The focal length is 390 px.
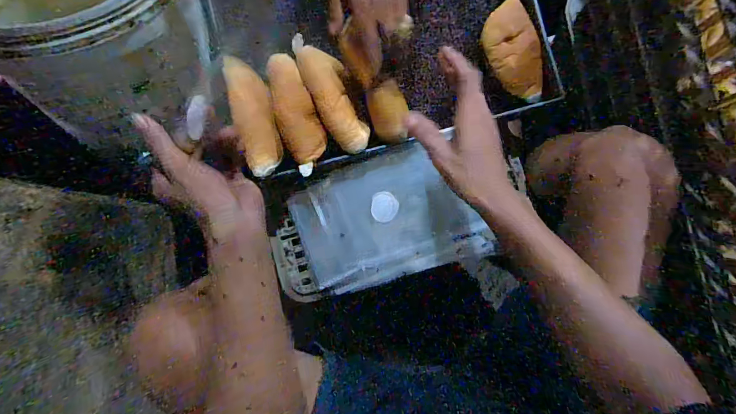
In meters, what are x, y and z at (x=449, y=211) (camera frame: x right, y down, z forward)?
(0.116, 0.006, 0.549)

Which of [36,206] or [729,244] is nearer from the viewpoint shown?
[729,244]

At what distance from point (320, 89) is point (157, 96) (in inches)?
8.38

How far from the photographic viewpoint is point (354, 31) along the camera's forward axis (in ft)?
1.569

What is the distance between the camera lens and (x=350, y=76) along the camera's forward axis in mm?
526

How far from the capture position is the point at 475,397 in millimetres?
490

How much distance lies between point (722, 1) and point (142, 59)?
0.613 metres

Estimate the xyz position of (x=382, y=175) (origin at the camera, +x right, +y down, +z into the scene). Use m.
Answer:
(0.021, -0.046, 0.565)

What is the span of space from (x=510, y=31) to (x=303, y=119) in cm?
32.4

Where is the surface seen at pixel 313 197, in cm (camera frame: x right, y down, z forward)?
(-8.0, -1.5, 57.2)

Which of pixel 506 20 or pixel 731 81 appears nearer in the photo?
pixel 731 81

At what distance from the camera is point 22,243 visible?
41.9 centimetres

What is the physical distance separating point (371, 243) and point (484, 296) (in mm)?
174

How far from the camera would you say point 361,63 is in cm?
50.2

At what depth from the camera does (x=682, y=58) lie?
371mm

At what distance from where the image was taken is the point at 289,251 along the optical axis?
0.608 m

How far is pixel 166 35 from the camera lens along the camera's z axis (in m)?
0.508

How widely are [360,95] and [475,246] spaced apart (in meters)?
0.265

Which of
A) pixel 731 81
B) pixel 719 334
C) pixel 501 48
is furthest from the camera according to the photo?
pixel 501 48

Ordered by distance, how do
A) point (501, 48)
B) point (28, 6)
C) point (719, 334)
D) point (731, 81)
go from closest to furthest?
point (731, 81)
point (719, 334)
point (501, 48)
point (28, 6)

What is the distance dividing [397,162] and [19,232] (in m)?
0.440

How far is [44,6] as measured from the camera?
0.634 metres

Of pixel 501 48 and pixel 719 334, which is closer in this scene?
pixel 719 334
